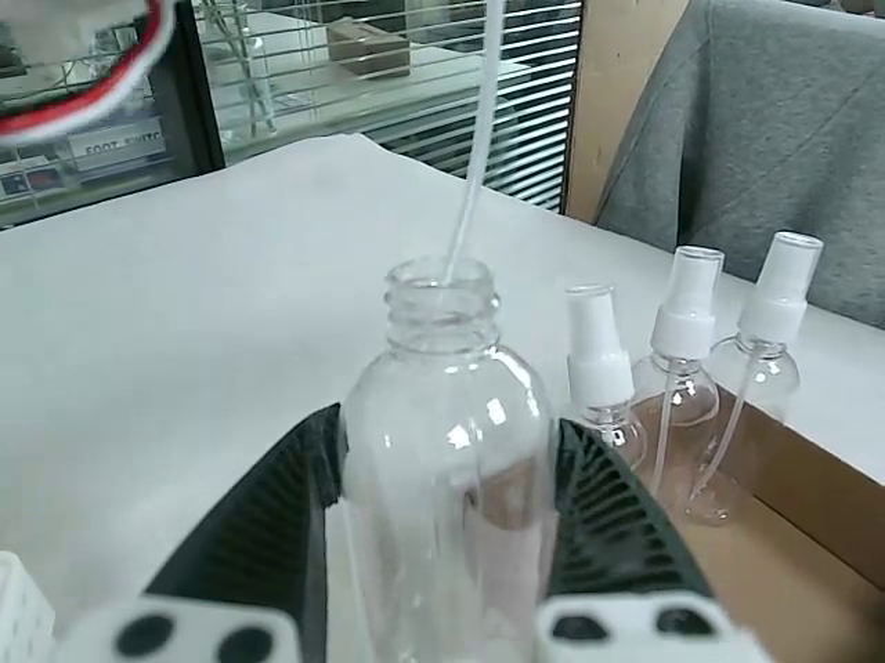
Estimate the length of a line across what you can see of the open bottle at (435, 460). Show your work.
True size ≈ 4.3 cm
Endpoints: (345, 460), (553, 460)
Size in pixels = 553 - 345 = 208 px
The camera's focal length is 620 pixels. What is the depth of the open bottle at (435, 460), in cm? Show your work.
Distance from the camera = focal length * true size / size in pixels = 620 * 4.3 / 208 = 12.8 cm
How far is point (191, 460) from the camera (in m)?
0.38
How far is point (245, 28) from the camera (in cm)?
78.3
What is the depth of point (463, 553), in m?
0.13
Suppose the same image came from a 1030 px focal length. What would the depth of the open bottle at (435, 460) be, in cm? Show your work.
Distance from the camera = focal length * true size / size in pixels = 1030 * 4.3 / 208 = 21.3 cm
